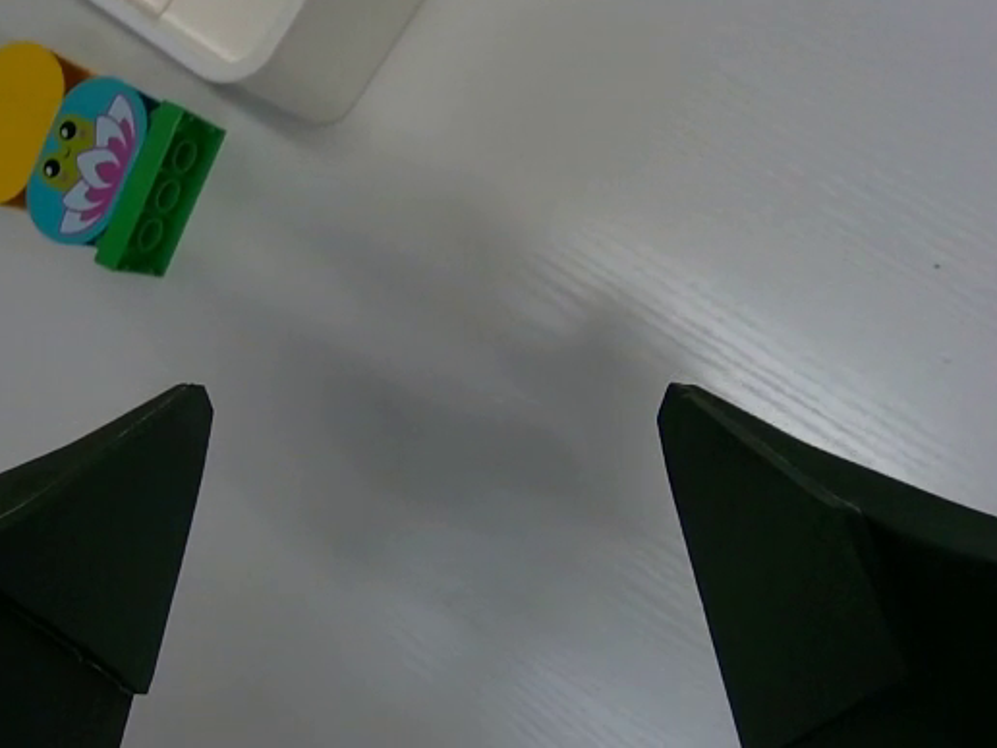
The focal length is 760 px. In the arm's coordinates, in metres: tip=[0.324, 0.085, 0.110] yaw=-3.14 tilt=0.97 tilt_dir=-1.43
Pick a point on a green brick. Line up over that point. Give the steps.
Green brick: at (182, 147)
Going straight down, the gripper lands at: (505, 387)
Offset right in the picture ≈ -0.118 m
Offset up in the picture ≈ 0.088 m
Picture right, in the arm's axes = (cos(yaw), sin(yaw)) = (cos(-3.14), sin(-3.14)) = (-1.000, -0.002)
Picture up, in the arm's axes = (-sin(yaw), cos(yaw)) = (0.002, -1.000)
Move = offset right × picture right + offset up × picture up = -0.118 × (-1.000, -0.002) + 0.088 × (0.002, -1.000) = (0.118, -0.088) m
Goal = tip + move = (0.324, 0.085) + (0.118, -0.088) = (0.442, -0.003) m
Distance to move = √(0.118² + (-0.088)²) = 0.147 m
Lined up to begin with (within 0.02 m)? 0.147 ≥ 0.02, so no
